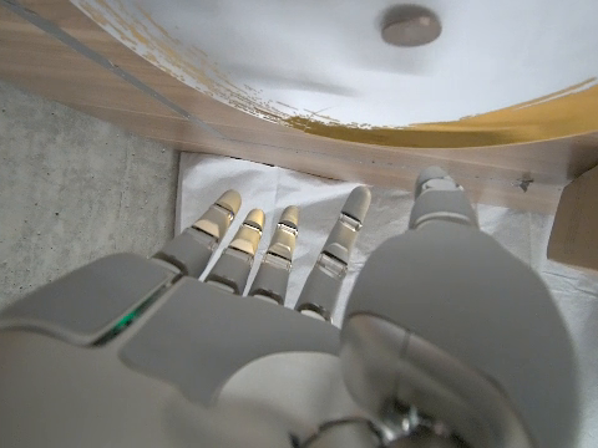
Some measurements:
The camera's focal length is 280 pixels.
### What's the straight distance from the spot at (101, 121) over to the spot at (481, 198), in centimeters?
roughly 71.0 centimeters

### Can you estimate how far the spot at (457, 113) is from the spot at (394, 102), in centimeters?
roughly 4.2 centimeters

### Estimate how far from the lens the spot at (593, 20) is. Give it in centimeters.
roughly 9.7 centimeters

